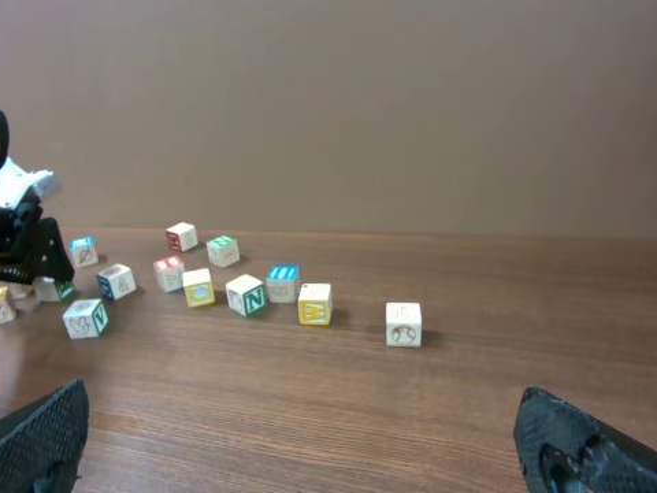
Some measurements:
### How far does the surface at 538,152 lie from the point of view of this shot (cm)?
55.9 cm

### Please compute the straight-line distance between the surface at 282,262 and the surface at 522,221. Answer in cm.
32.0 cm

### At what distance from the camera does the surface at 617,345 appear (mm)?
395 mm

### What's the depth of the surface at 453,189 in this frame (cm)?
59.9 cm

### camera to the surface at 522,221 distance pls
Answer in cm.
59.9 cm

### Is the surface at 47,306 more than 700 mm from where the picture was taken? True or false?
false

